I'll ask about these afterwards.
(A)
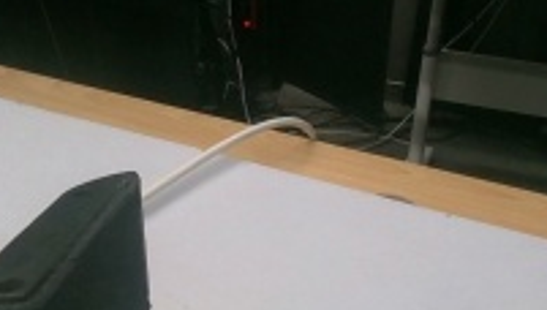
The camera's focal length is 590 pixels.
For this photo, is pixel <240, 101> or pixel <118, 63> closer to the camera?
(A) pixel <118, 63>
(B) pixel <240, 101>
(A) pixel <118, 63>
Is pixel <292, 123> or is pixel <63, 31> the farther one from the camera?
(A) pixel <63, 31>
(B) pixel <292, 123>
(A) pixel <63, 31>
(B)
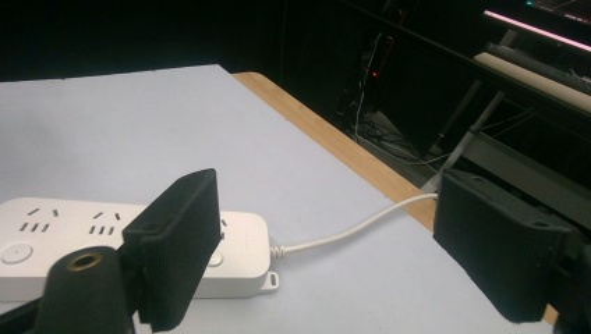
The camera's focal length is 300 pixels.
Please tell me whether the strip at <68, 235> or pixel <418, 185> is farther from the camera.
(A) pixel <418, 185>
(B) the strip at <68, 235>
(A) pixel <418, 185>
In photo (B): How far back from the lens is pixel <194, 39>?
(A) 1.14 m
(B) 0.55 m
(A) 1.14 m
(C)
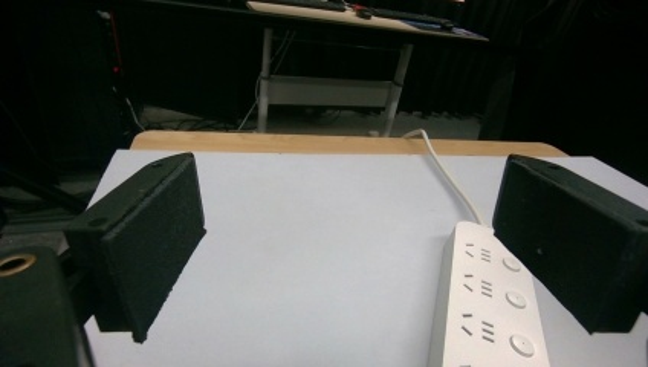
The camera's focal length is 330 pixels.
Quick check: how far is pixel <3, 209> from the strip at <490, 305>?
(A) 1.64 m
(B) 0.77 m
(A) 1.64 m
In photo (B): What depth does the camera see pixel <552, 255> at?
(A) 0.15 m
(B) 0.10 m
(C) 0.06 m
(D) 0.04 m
(C) 0.06 m
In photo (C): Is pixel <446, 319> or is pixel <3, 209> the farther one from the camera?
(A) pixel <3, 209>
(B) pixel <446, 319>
(A) pixel <3, 209>
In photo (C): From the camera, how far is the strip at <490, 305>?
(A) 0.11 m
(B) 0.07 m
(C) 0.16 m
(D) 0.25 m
(D) 0.25 m
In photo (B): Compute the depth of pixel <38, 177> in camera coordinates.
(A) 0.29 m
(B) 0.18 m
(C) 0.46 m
(A) 0.29 m
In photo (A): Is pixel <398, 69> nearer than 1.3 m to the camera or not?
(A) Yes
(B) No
(B) No
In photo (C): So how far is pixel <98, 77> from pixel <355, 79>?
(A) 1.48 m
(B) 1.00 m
(A) 1.48 m
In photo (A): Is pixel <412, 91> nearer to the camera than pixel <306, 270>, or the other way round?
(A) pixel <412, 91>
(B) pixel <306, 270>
(B) pixel <306, 270>
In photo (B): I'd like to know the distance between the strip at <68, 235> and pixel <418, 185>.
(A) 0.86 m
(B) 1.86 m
(B) 1.86 m
